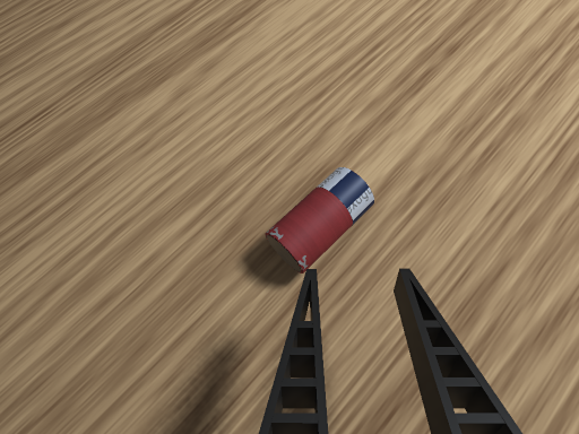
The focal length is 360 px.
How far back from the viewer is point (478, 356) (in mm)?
155

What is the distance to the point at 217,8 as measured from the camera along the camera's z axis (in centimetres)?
27.1

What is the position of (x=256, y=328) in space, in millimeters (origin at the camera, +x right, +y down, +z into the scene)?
(-16, 52, 167)

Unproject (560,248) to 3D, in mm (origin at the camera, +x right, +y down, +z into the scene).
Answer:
(131, 15, 173)

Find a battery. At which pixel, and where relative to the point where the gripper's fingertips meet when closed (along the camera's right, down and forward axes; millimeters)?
(320, 218), offset (-9, -21, 37)

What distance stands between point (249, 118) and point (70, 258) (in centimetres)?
12.8

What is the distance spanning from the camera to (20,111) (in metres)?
0.239

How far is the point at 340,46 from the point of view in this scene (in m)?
0.243

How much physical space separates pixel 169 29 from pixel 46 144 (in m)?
0.119

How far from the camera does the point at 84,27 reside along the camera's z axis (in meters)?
0.273

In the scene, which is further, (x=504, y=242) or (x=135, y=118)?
(x=135, y=118)

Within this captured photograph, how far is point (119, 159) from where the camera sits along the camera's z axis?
0.215 meters

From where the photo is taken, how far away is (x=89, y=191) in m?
0.207

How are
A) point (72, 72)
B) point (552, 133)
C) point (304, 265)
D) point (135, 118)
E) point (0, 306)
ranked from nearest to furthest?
point (304, 265), point (0, 306), point (552, 133), point (135, 118), point (72, 72)

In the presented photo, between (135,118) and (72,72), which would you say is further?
(72,72)

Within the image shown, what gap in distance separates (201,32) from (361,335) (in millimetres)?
234

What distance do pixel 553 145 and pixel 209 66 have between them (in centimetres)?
21.6

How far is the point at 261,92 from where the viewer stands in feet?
0.757
